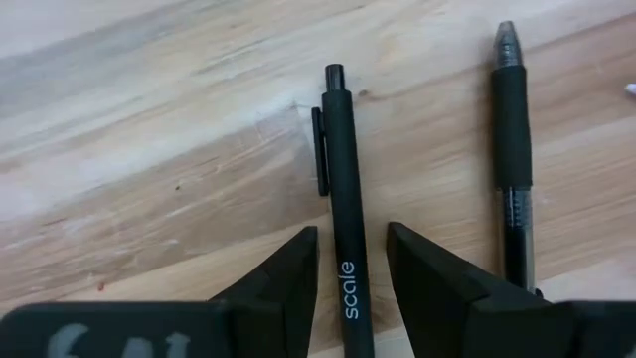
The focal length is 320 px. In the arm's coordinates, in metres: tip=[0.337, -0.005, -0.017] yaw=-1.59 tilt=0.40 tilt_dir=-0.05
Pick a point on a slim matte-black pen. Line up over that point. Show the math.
Slim matte-black pen: at (343, 189)
Going straight down, the gripper lands at: (351, 238)
Error right in the picture ≈ -0.003 m
Error up in the picture ≈ 0.016 m
Picture right, in the arm's axes = (cos(yaw), sin(yaw)) = (cos(-1.59), sin(-1.59)) = (-0.019, -1.000)
Picture up, in the arm's axes = (-sin(yaw), cos(yaw)) = (1.000, -0.019)
Move = error right × picture right + error up × picture up = -0.003 × (-0.019, -1.000) + 0.016 × (1.000, -0.019) = (0.016, 0.003) m
Target = tip + move = (0.337, -0.005) + (0.016, 0.003) = (0.353, -0.002) m
Length of the move = √(0.016² + 0.003²) = 0.016 m
Lined up before moving (within 0.02 m)? 0.016 < 0.02, so yes
